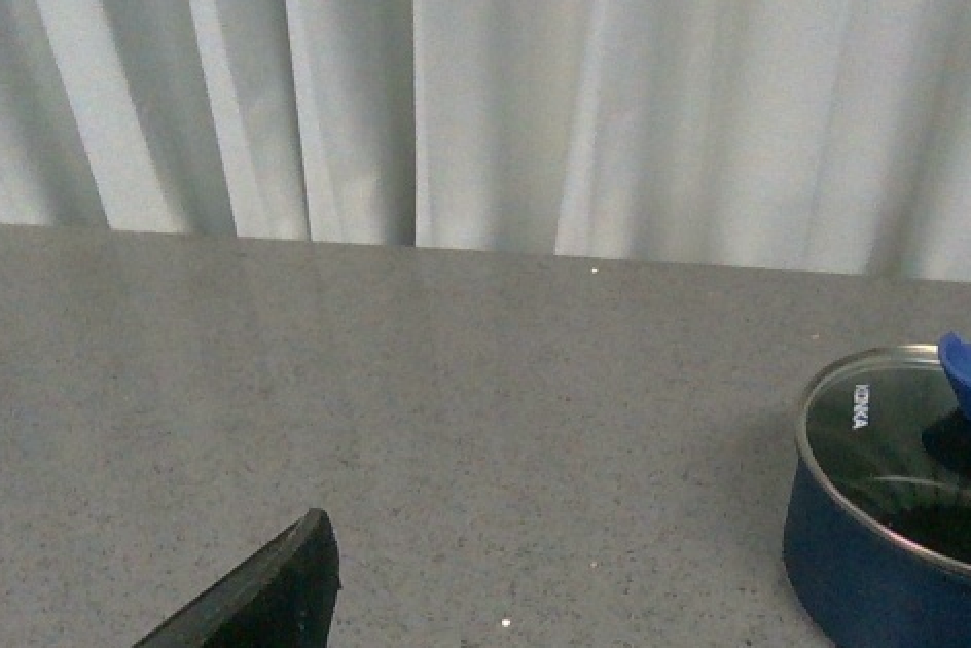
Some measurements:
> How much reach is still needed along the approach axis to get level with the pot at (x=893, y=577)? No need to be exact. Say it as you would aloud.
seventeen centimetres
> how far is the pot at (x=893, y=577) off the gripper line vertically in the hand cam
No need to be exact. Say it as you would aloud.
seventeen centimetres down
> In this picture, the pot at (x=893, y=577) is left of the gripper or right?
right
